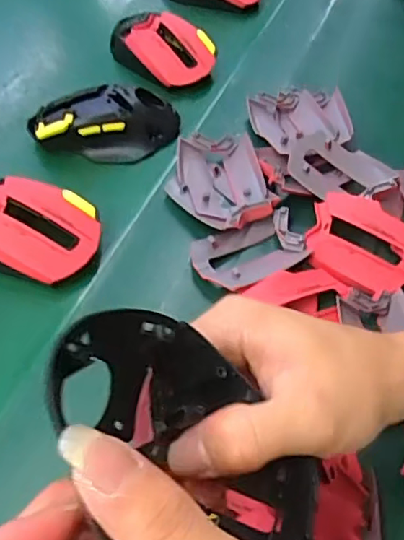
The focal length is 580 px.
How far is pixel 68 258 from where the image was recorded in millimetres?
397

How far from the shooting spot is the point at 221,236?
1.321ft

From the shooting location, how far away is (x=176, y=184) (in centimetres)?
43.3

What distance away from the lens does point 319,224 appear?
0.402m

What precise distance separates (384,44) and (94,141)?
0.313 metres

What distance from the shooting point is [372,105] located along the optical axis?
0.530 meters

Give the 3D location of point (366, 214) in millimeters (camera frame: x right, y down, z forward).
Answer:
(117, -40, 396)

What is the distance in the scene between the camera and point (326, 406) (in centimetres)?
21.4

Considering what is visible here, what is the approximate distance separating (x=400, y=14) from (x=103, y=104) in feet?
1.141

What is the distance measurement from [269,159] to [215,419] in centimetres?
27.5

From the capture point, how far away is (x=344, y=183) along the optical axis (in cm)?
43.7

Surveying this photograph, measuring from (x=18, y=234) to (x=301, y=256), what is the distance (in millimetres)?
188

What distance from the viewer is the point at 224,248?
40.5 cm

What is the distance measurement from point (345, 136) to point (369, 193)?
0.063m

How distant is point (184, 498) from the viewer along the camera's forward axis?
0.172 meters

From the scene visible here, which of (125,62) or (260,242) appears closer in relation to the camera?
(260,242)

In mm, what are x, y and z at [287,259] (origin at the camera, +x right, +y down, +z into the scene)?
(61, -8, 403)

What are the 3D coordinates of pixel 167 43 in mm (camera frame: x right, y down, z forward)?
(-30, -205, 514)

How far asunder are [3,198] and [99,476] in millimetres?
282
